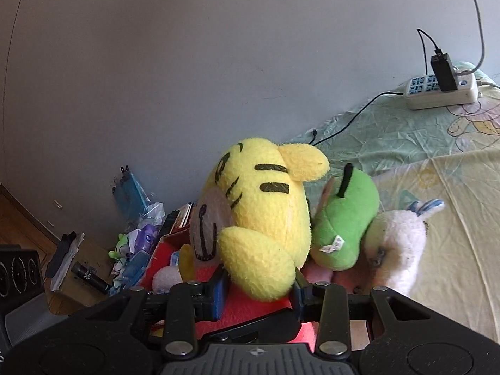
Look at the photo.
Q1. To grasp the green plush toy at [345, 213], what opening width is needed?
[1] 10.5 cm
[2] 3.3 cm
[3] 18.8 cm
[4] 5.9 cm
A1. [4] 5.9 cm

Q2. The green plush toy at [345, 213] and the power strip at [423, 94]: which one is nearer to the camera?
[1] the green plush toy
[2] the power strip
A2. [1] the green plush toy

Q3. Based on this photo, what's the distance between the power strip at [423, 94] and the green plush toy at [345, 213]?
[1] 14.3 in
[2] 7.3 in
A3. [1] 14.3 in

